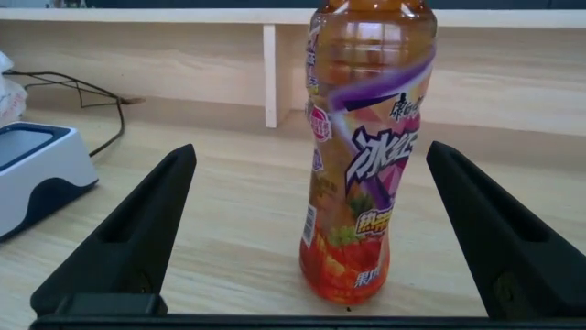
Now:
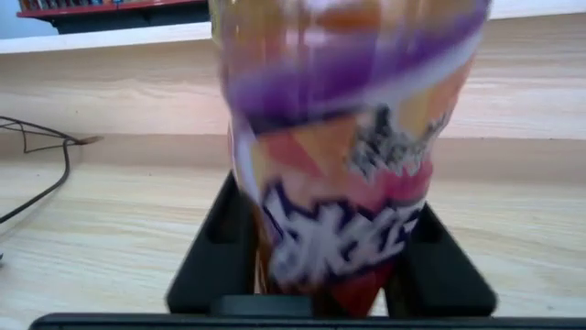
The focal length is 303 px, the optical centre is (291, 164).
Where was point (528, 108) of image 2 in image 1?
[514, 102]
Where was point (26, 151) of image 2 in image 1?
[82, 106]
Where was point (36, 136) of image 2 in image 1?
[88, 93]
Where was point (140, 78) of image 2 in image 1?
[182, 49]
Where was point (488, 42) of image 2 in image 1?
[486, 43]
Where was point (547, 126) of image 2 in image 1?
[528, 118]
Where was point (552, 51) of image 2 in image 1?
[538, 55]
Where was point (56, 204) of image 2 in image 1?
[122, 150]
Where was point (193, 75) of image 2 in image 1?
[229, 51]
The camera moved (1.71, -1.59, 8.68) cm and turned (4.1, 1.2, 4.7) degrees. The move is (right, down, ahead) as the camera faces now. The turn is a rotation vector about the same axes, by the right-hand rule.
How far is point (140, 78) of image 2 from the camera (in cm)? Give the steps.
In image 1: (182, 49)
Lens distortion: small
Corrected for the turn = (182, 49) rotated by (-4.1, -1.2, -4.7) degrees = (169, 82)
Parallax in x = 169 − 140 = 29 px
Pixels from centre = 169 − 291 = -122 px
Depth = (focal length × move right − pixels from centre × move ahead) / parallax = (303 × 1.71 − (-122) × 8.68) / 29 = (518.13 − (-1058.96)) / 29 = 1577.09 / 29 = 54.4 cm
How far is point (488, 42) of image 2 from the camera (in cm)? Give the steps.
In image 1: (486, 43)
Lens distortion: small
Corrected for the turn = (486, 43) rotated by (-4.1, -1.2, -4.7) degrees = (463, 54)
Parallax in x = 463 − 488 = -25 px
Pixels from centre = 463 − 291 = 172 px
Depth = (focal length × move right − pixels from centre × move ahead) / parallax = (303 × 1.71 − 172 × 8.68) / (-25) = (518.13 − 1492.96) / (-25) = -974.83 / (-25) = 39.0 cm
